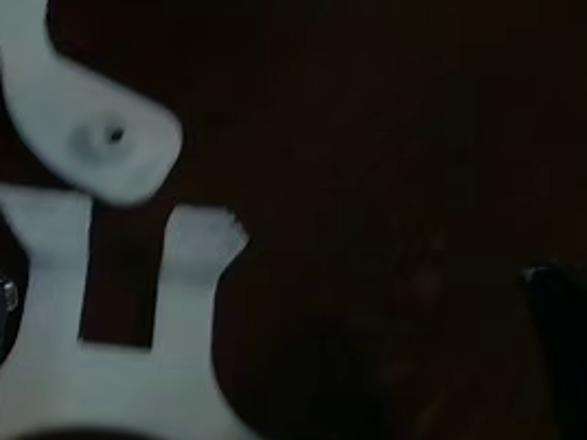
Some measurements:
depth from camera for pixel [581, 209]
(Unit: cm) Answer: 18.0 centimeters.
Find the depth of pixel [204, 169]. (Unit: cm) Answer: 16.7 centimeters.
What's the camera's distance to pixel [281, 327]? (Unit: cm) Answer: 15.4 centimeters.
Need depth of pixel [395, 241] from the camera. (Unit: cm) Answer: 16.7 centimeters.
